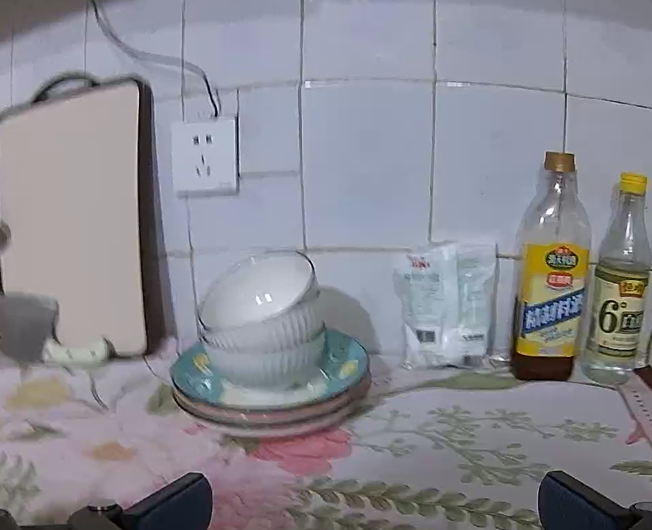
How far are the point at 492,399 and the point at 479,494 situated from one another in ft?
0.525

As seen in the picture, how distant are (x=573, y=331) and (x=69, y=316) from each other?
635 mm

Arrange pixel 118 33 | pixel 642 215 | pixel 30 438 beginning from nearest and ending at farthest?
pixel 30 438
pixel 642 215
pixel 118 33

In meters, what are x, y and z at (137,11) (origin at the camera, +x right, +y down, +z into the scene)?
(-0.248, -0.340, 0.575)

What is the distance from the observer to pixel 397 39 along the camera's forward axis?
0.532 meters

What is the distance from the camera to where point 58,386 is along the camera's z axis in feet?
1.795

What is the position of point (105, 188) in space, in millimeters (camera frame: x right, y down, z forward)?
(-280, -107, 604)

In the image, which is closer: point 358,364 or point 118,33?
point 358,364

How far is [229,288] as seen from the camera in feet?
1.616

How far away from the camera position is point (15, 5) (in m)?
0.598

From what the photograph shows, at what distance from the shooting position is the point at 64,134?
608 mm

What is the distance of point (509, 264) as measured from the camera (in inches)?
22.05

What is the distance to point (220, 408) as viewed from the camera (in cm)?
41.9

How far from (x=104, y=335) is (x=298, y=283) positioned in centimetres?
32.3

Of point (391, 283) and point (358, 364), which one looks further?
point (391, 283)

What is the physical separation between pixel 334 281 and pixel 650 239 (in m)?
0.389

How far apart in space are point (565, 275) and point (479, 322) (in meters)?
0.112

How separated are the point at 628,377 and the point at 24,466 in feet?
2.143

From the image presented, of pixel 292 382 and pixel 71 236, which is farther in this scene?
pixel 71 236

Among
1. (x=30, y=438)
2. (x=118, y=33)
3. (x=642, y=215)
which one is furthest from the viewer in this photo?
(x=118, y=33)

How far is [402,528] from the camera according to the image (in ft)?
1.017

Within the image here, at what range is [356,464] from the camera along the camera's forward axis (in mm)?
388

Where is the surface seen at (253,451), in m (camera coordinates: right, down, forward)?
(-0.066, 0.159, 0.418)
